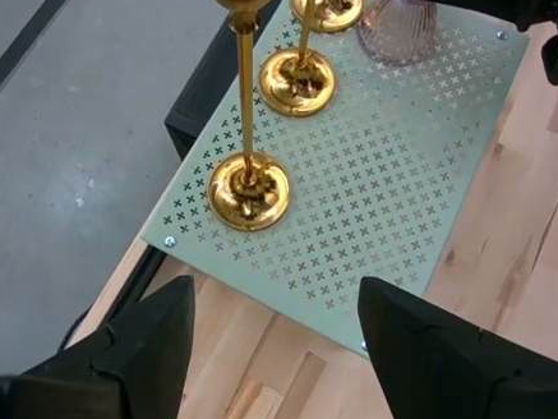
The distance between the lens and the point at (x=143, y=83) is 1.432 meters.
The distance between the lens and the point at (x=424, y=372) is 0.078 meters.
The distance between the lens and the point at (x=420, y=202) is 0.346 meters.
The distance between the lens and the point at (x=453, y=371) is 0.069 meters.
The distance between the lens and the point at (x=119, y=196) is 1.316 meters.
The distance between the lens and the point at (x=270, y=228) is 0.334 meters.
